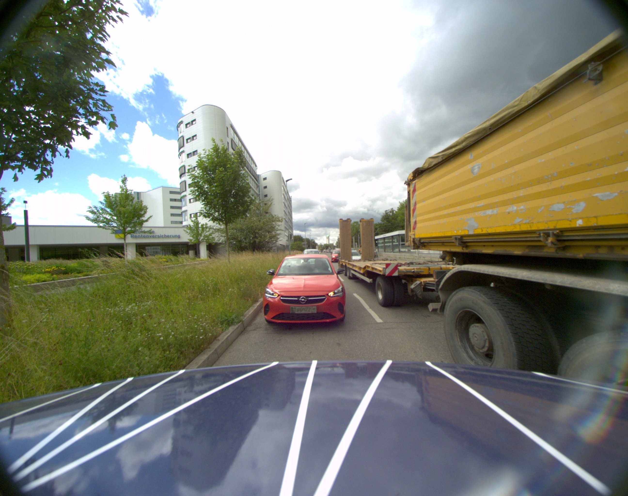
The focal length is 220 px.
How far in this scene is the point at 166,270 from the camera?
751 cm

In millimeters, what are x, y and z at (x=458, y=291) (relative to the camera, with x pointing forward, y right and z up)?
(2729, 1775, -514)

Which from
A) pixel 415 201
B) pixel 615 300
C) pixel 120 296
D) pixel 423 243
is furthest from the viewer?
pixel 120 296

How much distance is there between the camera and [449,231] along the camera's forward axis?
251 centimetres

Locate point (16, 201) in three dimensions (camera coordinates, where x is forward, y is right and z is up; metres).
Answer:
(13.68, -18.54, 3.01)

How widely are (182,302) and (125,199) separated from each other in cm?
1548

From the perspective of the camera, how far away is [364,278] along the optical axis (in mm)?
7182

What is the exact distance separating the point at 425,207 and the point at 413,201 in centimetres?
38

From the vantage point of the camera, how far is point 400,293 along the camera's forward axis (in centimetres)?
536

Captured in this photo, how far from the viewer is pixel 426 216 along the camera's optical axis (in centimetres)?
304

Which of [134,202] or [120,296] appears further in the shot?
[134,202]

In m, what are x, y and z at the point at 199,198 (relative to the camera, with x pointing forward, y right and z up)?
(10.96, -5.77, 2.57)

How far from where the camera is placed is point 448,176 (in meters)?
2.49

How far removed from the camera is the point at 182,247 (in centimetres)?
4237

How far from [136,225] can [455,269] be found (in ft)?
70.7

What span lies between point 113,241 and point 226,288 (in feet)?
120

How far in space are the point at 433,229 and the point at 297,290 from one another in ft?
8.81

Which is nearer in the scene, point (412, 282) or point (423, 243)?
point (423, 243)

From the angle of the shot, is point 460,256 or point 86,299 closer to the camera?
point 460,256

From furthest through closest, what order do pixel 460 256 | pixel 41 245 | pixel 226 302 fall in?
1. pixel 41 245
2. pixel 226 302
3. pixel 460 256

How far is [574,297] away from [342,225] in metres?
12.9

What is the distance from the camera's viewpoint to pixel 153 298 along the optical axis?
5.21m

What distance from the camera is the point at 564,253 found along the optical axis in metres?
1.38
